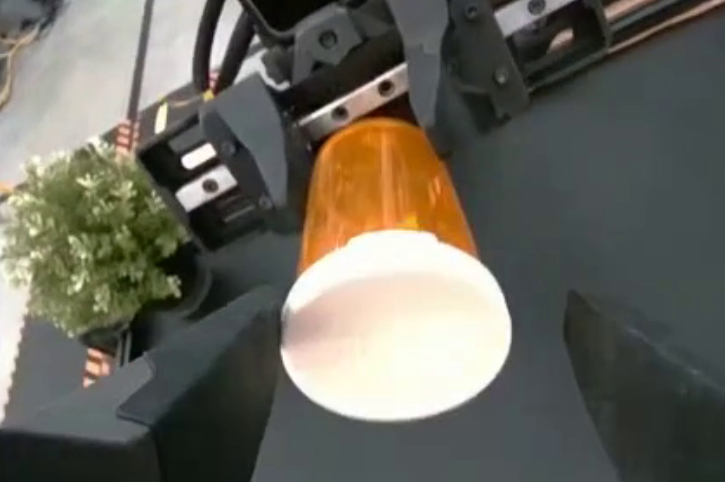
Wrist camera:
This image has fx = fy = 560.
Right now, the cap seen at (398, 332) is 0.5 cm from the gripper tips.
